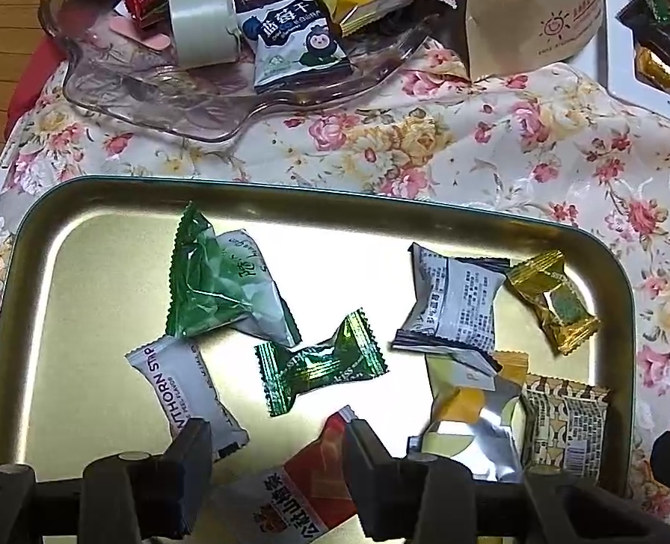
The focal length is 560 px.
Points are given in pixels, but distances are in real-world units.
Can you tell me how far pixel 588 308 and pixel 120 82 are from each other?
273 millimetres

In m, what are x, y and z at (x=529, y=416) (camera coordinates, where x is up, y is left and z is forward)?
(-0.068, -0.094, 0.251)

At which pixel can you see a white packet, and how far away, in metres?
(183, 394), 0.242 metres

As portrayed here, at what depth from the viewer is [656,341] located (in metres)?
0.28

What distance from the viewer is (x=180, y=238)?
24.2 cm

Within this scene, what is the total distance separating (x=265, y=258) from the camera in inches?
10.70

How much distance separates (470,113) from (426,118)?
2.4 cm

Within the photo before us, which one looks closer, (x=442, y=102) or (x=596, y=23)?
(x=442, y=102)

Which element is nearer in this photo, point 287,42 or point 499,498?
point 499,498

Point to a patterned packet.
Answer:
[564, 424]

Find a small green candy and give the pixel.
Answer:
(319, 362)

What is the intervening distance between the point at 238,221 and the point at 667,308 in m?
0.24

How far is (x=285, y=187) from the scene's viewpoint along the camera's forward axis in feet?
0.85

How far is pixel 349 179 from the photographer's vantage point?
0.913 feet

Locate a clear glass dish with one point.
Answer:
(197, 99)

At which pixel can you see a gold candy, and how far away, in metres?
(554, 301), 0.264 metres

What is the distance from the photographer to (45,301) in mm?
259

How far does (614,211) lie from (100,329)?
286 mm

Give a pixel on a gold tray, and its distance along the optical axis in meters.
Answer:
(3,338), 0.233 meters

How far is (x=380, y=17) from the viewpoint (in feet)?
0.92

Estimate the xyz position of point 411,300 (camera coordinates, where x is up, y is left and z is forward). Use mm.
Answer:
(-13, -37, 271)

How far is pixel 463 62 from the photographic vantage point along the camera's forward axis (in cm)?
29.8
